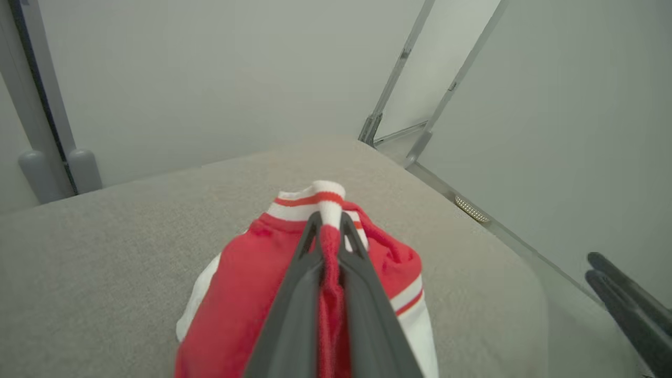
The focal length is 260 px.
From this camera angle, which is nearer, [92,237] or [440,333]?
[92,237]

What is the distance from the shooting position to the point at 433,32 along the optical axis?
100.7cm

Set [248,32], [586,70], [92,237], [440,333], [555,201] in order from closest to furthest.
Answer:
[92,237] < [440,333] < [248,32] < [586,70] < [555,201]

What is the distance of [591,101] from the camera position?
0.752 m

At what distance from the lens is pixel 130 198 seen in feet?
0.891

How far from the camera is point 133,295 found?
0.196m

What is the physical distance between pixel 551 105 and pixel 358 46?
26.23 inches

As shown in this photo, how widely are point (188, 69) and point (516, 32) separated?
99.8 cm

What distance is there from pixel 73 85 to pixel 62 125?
75 millimetres

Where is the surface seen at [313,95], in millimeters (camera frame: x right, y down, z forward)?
(-71, -323, 789)

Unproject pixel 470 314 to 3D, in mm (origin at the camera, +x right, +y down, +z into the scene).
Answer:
(164, 140, 311)

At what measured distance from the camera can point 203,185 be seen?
1.045ft

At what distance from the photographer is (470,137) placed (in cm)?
102.2

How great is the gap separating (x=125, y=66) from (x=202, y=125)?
19.0 centimetres

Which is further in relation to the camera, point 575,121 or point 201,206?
point 575,121

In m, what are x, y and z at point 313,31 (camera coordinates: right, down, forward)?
(-0.059, -0.428, 0.642)

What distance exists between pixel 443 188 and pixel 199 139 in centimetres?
98.4

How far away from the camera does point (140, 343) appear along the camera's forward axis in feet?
0.570

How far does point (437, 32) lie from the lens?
102.2cm

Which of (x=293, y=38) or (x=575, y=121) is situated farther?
(x=575, y=121)

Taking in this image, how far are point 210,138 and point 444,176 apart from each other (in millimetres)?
934

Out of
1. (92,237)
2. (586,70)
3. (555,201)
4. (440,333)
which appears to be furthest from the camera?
(555,201)

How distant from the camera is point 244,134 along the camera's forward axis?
0.707 metres
